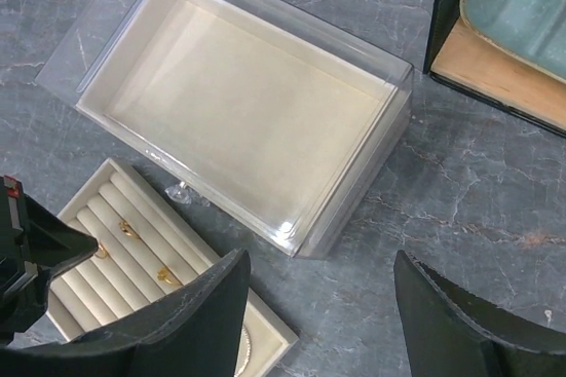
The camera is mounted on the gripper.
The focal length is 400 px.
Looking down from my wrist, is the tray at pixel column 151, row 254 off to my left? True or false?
true
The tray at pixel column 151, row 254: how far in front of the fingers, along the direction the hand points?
4.4 inches
